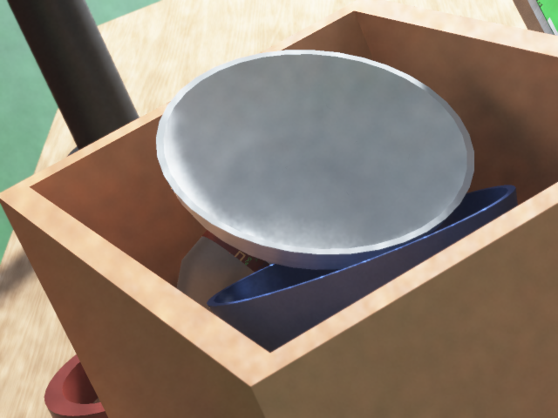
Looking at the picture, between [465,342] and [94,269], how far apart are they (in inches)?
6.72

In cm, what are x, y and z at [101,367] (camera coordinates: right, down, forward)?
(-7.8, 7.0, 78.7)

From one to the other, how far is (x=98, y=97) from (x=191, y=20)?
407mm

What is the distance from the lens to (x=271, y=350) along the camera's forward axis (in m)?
0.669

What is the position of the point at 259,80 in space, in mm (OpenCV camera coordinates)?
(-8, -55, 769)

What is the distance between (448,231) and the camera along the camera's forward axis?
2.109ft

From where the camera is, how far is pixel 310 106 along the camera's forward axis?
77.5 centimetres

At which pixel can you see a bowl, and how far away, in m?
(314,157), 0.768 m

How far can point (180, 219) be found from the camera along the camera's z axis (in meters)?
0.830

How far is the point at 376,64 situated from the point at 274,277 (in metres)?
0.102

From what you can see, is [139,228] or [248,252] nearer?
[248,252]

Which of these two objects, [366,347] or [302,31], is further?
[302,31]

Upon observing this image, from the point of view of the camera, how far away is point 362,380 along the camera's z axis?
1.809 feet

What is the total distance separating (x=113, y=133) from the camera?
819mm

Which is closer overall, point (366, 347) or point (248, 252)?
point (366, 347)

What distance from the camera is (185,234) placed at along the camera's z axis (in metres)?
0.832

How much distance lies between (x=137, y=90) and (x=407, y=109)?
76.2cm

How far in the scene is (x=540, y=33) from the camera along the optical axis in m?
0.713
